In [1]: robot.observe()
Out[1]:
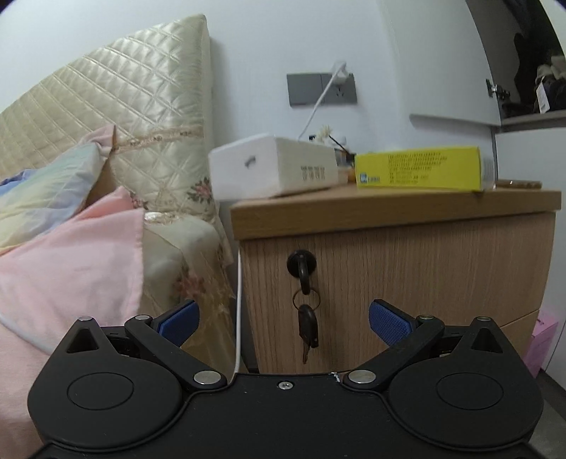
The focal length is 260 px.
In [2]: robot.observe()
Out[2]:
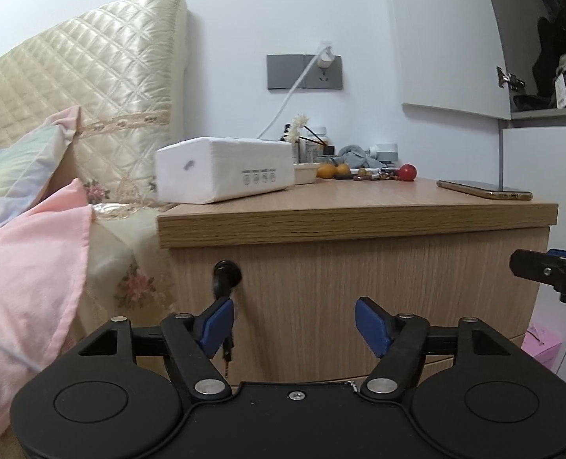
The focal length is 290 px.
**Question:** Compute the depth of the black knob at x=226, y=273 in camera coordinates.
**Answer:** around 21.1 centimeters

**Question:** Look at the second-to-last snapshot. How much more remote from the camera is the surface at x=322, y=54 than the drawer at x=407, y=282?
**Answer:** around 34.1 centimeters

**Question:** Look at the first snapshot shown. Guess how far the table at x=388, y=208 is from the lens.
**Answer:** around 18.8 centimeters

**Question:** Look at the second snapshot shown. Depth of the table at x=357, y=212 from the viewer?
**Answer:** around 20.6 centimeters

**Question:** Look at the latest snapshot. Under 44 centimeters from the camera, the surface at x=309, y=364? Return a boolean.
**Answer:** true

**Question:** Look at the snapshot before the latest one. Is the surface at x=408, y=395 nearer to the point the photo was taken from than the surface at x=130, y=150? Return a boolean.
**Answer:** true

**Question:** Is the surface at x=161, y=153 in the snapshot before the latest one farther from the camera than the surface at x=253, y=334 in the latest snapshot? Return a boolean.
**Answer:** true

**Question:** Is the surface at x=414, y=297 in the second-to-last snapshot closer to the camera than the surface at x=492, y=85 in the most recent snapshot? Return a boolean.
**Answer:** true

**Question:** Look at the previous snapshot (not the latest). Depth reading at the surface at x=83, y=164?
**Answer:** around 36.4 centimeters

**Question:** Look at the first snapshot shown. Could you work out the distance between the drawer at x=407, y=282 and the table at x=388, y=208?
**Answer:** around 7.2 centimeters

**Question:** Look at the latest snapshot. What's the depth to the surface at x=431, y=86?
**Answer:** around 58.2 centimeters

